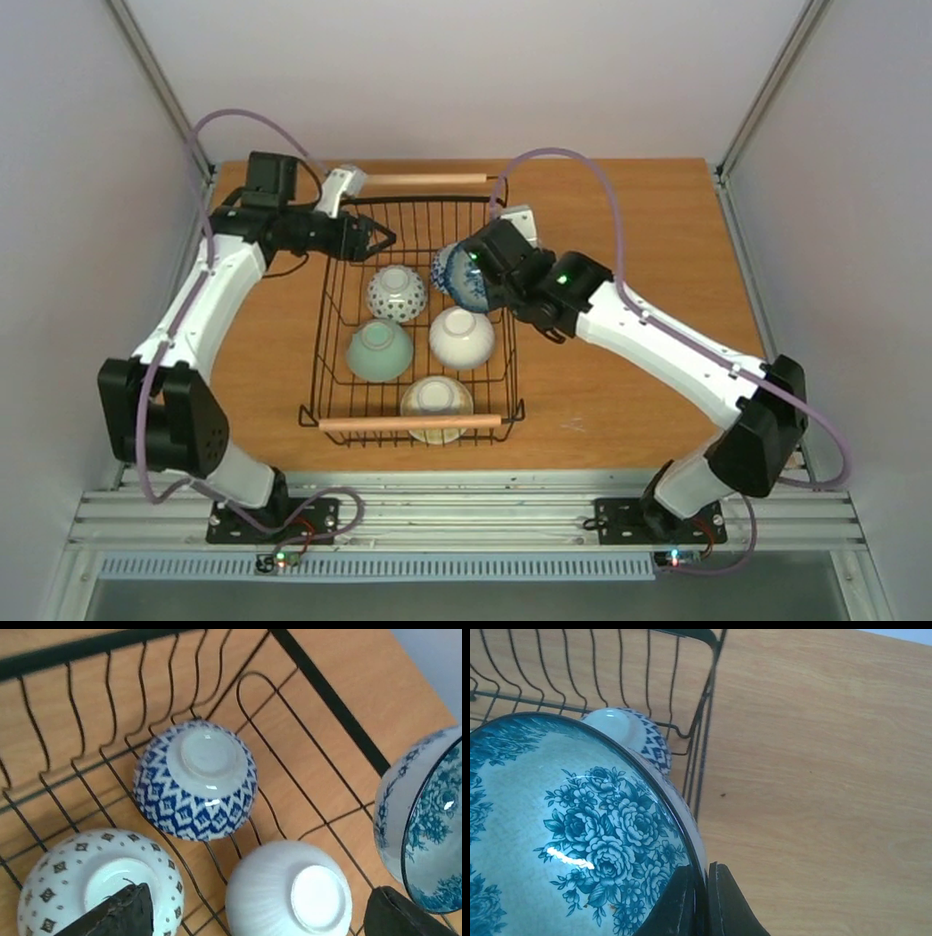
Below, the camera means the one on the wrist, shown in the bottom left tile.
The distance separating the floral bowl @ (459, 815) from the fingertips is 21 cm.
